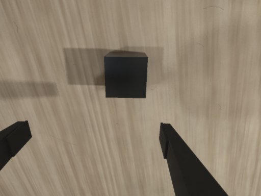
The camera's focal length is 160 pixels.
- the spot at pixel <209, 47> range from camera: 18.6cm
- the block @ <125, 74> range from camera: 15.7cm
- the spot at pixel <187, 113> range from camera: 21.6cm
